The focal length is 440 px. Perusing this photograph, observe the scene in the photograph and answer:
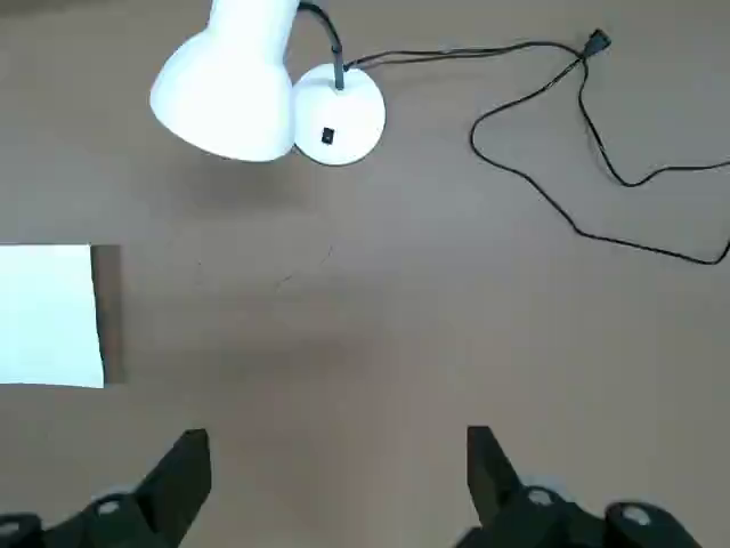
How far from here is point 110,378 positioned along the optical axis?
26.14 inches

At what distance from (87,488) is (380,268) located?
569mm

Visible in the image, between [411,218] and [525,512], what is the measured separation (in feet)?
1.83

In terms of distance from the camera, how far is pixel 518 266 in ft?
2.09

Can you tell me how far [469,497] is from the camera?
2.192 feet

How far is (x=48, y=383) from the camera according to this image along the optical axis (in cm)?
66.5

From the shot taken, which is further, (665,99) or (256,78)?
(665,99)

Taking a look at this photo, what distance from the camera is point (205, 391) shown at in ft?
2.18

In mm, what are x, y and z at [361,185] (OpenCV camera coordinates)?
(-8, -129, 630)

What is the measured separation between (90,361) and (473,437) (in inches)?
27.43

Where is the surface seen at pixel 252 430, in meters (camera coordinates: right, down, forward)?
(-0.173, 0.235, 0.668)

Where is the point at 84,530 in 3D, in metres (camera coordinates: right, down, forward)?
(-0.057, 0.052, 0.090)

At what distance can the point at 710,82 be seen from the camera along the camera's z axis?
1.994ft

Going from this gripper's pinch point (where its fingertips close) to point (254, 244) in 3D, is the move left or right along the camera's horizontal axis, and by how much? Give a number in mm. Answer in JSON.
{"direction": "left", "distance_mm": 153}

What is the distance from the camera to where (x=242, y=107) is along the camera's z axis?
32.3 cm

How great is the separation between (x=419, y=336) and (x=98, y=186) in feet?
1.69

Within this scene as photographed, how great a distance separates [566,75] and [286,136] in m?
0.46

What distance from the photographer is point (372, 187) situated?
63.0 centimetres

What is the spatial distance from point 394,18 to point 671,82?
15.56 inches

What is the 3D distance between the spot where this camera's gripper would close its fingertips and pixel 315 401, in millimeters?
528

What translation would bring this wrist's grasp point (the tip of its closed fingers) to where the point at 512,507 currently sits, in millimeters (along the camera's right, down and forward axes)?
(40, -5, -62)

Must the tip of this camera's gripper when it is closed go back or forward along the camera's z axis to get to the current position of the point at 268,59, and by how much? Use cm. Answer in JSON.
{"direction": "forward", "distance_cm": 17.2}

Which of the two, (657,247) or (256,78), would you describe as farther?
(657,247)

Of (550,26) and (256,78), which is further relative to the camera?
(550,26)

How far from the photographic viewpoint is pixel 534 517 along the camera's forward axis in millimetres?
89
